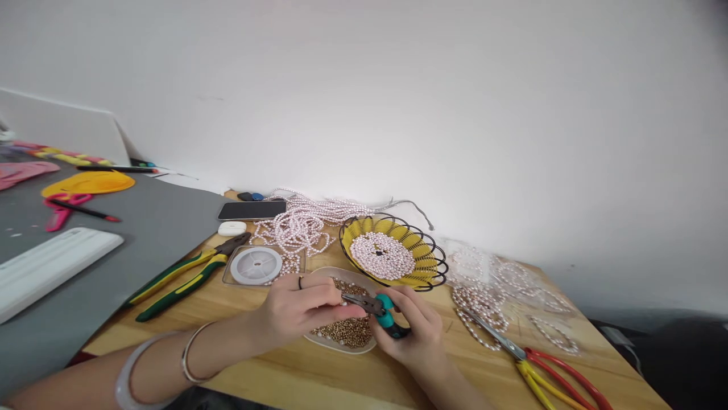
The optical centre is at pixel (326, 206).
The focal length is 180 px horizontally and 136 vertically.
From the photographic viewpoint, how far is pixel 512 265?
443 millimetres

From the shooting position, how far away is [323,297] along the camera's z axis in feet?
0.52

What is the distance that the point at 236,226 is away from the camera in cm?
36.5

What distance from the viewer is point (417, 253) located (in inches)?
15.10

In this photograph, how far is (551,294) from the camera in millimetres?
396

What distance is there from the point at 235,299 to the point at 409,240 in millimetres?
368

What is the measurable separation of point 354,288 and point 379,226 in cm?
19.2

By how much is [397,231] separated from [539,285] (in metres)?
0.36

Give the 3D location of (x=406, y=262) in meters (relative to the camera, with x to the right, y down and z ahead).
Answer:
(0.166, 0.154, 0.366)

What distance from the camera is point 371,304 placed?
18.9cm

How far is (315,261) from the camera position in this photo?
35.0 centimetres

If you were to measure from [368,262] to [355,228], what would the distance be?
0.331ft

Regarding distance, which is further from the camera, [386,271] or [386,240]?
[386,240]

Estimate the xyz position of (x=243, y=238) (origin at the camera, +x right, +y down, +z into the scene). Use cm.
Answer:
(-16.1, 8.4, 34.8)

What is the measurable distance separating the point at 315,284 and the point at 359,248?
217 mm

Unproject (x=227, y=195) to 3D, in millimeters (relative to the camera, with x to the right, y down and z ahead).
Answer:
(-258, -37, 469)

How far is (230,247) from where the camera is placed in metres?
0.33

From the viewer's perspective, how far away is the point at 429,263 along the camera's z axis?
0.36 meters

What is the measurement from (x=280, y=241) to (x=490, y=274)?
47.0cm
